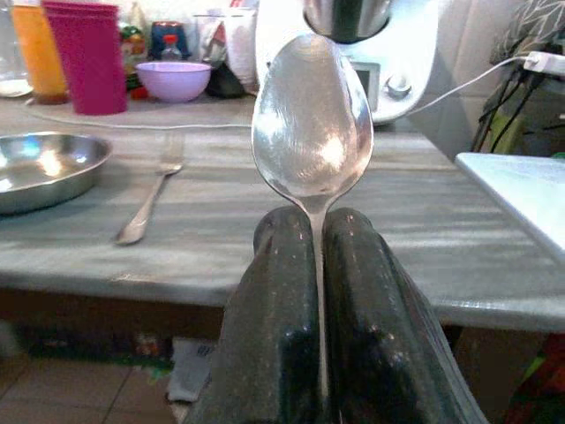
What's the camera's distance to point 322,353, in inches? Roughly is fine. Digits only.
3
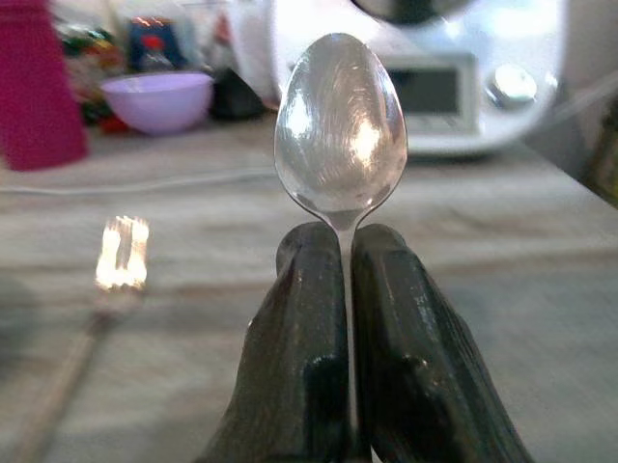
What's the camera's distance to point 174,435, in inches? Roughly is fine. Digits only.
6
